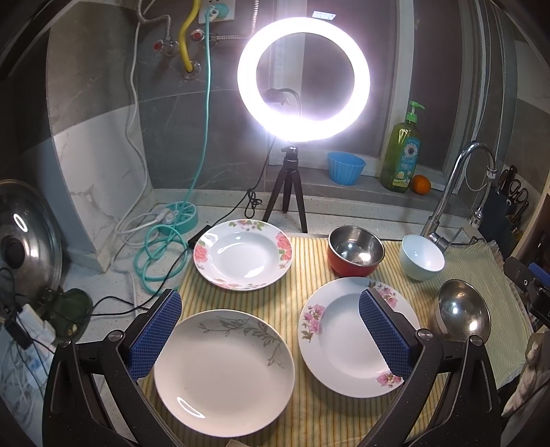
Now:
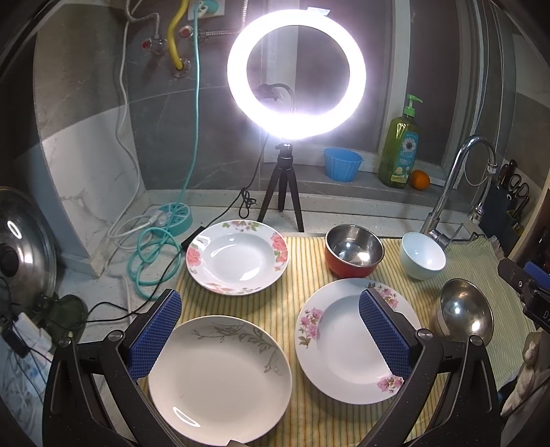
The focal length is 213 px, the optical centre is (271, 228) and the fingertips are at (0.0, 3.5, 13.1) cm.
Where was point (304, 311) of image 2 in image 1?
[307, 307]
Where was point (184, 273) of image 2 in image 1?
[191, 269]
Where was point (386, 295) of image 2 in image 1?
[385, 293]
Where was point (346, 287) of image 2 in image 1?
[347, 285]
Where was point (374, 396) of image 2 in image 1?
[374, 391]
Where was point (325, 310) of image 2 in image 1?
[327, 306]
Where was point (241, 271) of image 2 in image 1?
[247, 268]
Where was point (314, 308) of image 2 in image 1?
[317, 304]
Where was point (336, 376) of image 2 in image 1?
[337, 370]
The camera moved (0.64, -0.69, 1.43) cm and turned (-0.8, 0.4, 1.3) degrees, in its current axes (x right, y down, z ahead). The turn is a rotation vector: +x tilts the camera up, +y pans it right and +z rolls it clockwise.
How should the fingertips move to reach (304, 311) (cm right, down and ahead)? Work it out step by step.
In image 1: (307, 307)
Lens distortion: small
With the camera's turn undone = (307, 307) rotated by (0.8, -0.4, -1.3) degrees = (307, 303)
Parallax in y = 303 - 311 = -8 px, too small to triangulate
Depth ≈ 27.4 cm
Right of the camera ≈ 4.5 cm
Down from the camera ≈ 11.4 cm
From the fingertips = (right, down, depth) - fingertips = (4.5, 11.4, 27.4) - (0.0, 3.5, 13.1) = (4.5, 7.9, 14.3) cm
Between the fingers? no
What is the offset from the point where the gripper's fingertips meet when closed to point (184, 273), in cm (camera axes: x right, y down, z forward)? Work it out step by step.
In image 1: (191, 269)
Lens distortion: small
With the camera's turn undone = (191, 269) rotated by (0.8, -0.4, -1.3) degrees = (190, 268)
Parallax in x = 190 - 184 = 6 px, too small to triangulate
Depth ≈ 33.9 cm
Right of the camera ≈ -15.1 cm
Down from the camera ≈ 7.7 cm
From the fingertips = (right, down, depth) - fingertips = (-15.1, 7.7, 33.9) - (0.0, 3.5, 13.1) = (-15.1, 4.2, 20.8) cm
Between the fingers? no
